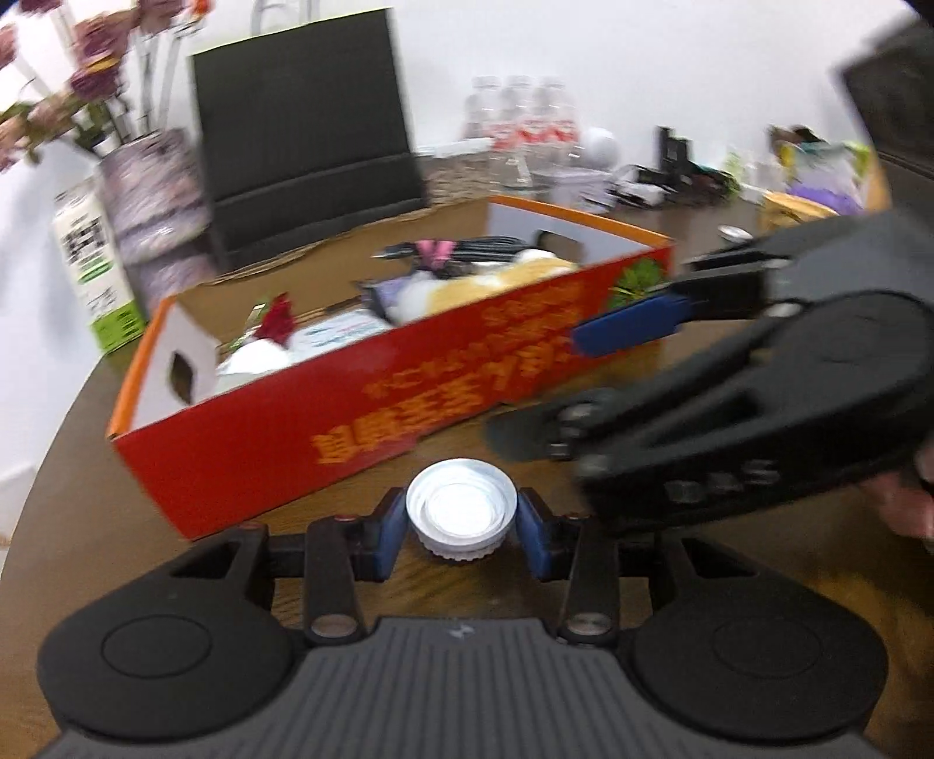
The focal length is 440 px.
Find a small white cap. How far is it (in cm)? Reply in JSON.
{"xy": [459, 501], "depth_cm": 14.7}
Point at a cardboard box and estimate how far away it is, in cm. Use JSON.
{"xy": [222, 459], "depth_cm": 17.0}
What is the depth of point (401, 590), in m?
0.158
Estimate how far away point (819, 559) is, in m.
0.129
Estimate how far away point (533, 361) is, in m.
0.231
